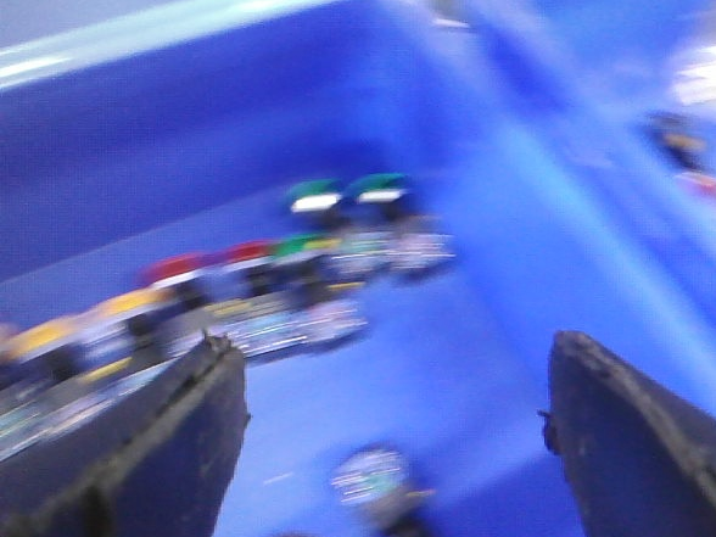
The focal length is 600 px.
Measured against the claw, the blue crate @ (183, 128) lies left.
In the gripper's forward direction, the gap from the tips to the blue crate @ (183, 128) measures 264 mm.
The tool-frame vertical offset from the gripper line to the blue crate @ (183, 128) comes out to 7 mm up.
